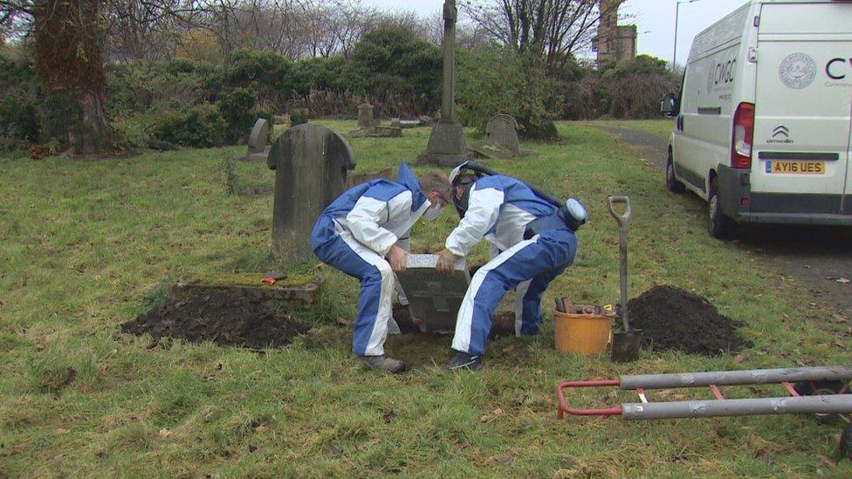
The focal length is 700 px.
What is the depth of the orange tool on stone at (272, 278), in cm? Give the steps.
Opposite edges: (262, 278), (287, 278)
Physical size ≈ 20.4 cm
Size in the image = 287 − 262 = 25 px
Depth = focal length × physical size / size in the image = 700 × 20.4 / 25 = 571.2 cm
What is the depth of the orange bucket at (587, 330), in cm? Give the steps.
Opposite edges: (554, 331), (611, 331)
Physical size ≈ 37.9 cm
Size in the image = 611 − 554 = 57 px
Depth = focal length × physical size / size in the image = 700 × 37.9 / 57 = 465.4 cm
